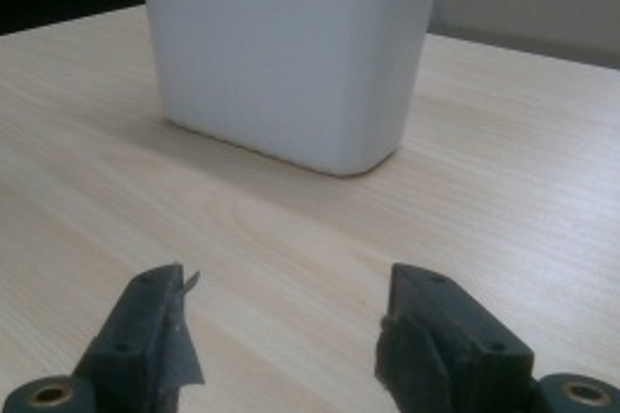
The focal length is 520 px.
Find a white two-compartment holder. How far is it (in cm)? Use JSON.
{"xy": [287, 58], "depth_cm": 24.2}
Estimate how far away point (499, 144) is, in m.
0.302
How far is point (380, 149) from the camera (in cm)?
26.5
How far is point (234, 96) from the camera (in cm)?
27.4
